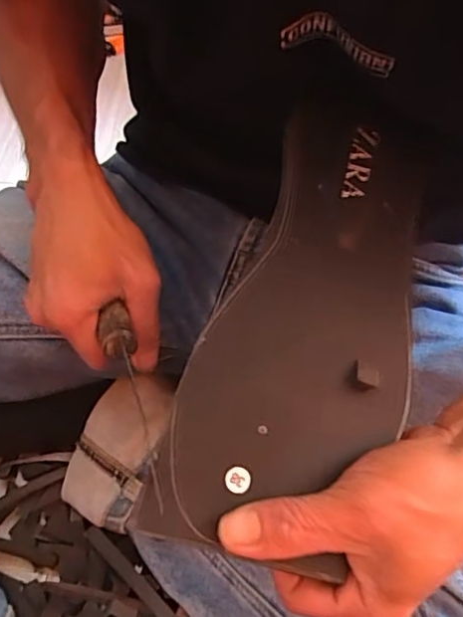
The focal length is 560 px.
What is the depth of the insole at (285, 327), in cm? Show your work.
Endpoints: (379, 122), (212, 546)
Actual span: about 22.1 cm
Span in pixels = sqrt((379 - 212)^2 + (546 - 122)^2) = 456 px
Depth = focal length * actual span / span in pixels = 560 * 22.1 / 456 = 27.1 cm
